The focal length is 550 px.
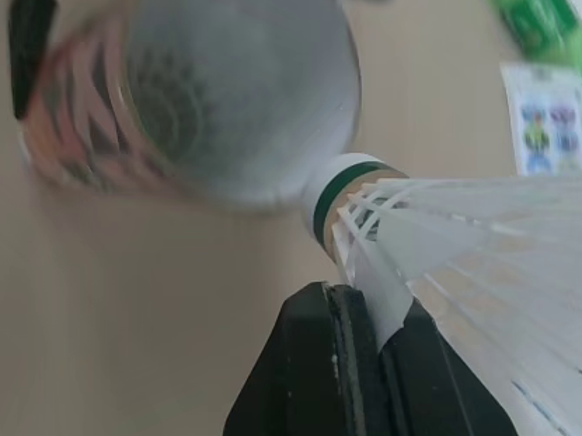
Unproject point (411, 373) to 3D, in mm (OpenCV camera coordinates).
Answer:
(15, 19, 65)

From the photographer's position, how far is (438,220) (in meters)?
0.10

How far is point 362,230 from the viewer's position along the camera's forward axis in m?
0.10

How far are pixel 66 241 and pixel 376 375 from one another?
0.20m

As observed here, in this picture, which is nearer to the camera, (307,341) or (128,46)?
(307,341)

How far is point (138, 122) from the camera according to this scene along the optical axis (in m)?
0.13

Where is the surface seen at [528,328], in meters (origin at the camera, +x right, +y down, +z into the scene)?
(0.048, 0.022, 0.109)

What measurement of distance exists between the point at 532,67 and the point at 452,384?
1.880ft

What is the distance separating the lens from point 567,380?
108 millimetres

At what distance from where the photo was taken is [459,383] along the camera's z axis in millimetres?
67

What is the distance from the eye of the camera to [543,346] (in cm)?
10.9

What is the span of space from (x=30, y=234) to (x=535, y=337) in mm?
194

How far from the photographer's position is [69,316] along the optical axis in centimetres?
22.2

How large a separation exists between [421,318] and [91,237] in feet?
0.63

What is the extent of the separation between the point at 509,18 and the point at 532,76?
0.231 ft

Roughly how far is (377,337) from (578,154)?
548 millimetres

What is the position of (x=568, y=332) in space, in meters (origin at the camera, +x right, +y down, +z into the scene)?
(0.057, 0.024, 0.111)

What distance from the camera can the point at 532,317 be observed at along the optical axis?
0.11m

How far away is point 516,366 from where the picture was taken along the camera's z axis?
107 mm
